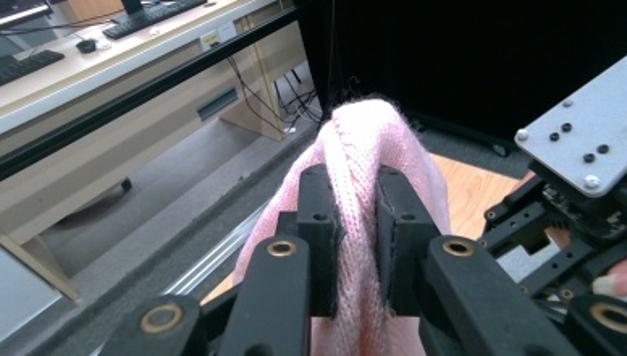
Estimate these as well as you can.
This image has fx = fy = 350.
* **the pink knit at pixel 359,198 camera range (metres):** 0.09
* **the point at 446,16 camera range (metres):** 1.31
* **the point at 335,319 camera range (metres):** 0.08
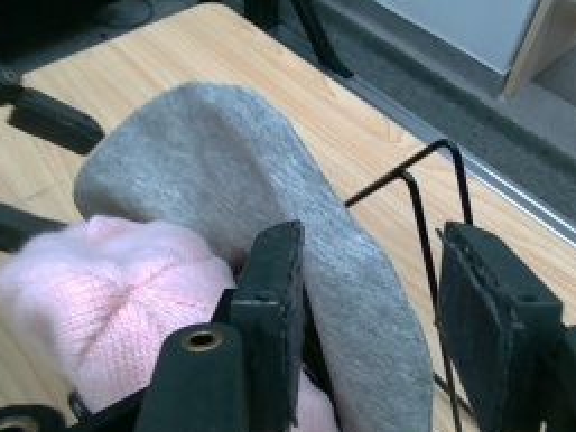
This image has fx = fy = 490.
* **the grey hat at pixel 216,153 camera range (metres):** 0.17
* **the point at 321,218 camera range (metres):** 0.14
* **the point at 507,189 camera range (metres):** 1.17
